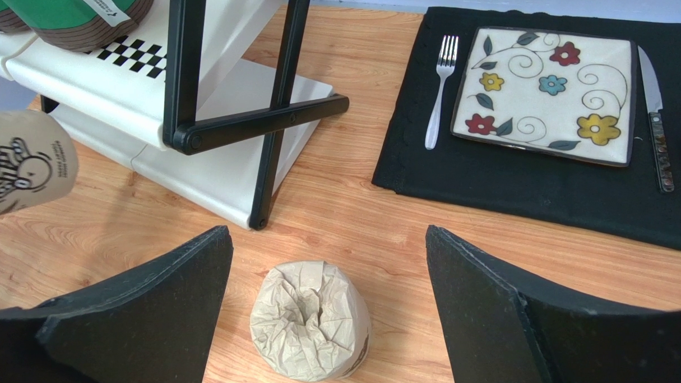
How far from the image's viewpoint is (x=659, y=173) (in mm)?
436

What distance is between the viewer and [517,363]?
7.6 cm

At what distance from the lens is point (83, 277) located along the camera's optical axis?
498 millimetres

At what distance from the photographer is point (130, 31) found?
1.177 ft

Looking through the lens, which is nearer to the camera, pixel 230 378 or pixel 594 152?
pixel 230 378

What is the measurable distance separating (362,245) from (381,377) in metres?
0.151

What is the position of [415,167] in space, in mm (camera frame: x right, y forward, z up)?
(100, 489, 32)

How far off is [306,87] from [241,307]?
1.085ft

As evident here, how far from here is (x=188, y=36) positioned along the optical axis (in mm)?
268

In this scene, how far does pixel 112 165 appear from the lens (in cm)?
57.9

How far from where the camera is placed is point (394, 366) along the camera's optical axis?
39.6cm

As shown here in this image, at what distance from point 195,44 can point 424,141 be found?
0.327 m

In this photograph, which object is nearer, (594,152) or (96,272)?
(594,152)

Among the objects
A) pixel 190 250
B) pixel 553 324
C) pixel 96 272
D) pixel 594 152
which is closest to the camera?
pixel 553 324

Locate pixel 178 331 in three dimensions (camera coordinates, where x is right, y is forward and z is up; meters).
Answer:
(-0.045, 0.099, -0.039)

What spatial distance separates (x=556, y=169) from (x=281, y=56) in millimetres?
361

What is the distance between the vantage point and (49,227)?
0.543 metres

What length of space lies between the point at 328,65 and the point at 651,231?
0.488 meters

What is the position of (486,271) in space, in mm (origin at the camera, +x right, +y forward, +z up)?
(37, 93, -21)

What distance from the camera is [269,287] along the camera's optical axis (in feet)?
1.108

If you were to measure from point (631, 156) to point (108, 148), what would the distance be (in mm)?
741

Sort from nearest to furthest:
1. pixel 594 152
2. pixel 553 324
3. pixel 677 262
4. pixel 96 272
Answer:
pixel 553 324, pixel 677 262, pixel 594 152, pixel 96 272
